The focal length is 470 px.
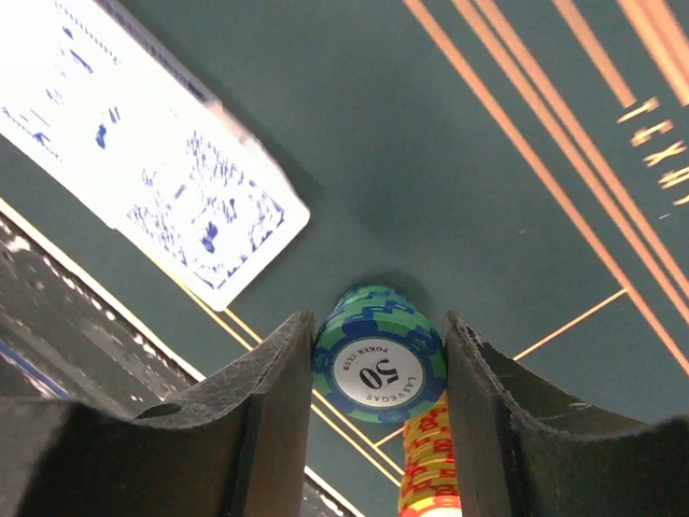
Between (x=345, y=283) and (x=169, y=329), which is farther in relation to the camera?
(x=169, y=329)

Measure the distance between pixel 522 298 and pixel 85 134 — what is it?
0.628 feet

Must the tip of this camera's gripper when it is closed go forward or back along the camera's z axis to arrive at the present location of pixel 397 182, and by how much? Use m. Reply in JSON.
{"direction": "forward", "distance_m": 0.046}

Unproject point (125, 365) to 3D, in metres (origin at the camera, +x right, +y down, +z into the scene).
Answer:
(-0.113, 0.056, 0.252)

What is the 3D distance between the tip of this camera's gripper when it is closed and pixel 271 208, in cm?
7.3

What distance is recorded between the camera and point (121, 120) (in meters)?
0.184

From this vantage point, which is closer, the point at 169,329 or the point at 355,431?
the point at 355,431

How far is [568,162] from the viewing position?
179mm

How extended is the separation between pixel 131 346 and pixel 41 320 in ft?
0.155

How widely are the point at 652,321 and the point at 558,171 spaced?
0.276ft

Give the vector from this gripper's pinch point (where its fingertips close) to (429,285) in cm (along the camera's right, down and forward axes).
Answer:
(2.7, -1.6, 6.1)

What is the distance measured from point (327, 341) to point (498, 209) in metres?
0.099

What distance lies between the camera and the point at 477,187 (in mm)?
189

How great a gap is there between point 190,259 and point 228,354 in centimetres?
6.2

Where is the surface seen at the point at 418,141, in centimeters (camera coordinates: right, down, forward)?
(3.0, -4.7, 18.6)

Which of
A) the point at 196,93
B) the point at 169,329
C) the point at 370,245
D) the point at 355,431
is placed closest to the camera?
the point at 355,431

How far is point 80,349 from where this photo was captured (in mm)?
252

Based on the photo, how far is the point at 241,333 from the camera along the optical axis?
23.4 cm

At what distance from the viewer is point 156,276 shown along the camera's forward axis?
22.9cm

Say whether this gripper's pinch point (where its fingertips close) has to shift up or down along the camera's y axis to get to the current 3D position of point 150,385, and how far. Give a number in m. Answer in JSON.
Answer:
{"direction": "down", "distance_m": 0.039}

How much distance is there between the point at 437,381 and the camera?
88 mm

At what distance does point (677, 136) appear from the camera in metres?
0.168

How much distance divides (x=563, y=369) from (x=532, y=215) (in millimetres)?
80

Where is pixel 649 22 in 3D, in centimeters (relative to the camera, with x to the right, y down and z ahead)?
(10.8, -8.4, 15.7)

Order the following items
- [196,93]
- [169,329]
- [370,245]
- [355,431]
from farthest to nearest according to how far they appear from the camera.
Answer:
[169,329] → [370,245] → [196,93] → [355,431]

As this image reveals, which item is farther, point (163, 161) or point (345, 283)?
point (345, 283)

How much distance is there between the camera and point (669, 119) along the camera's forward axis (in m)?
0.167
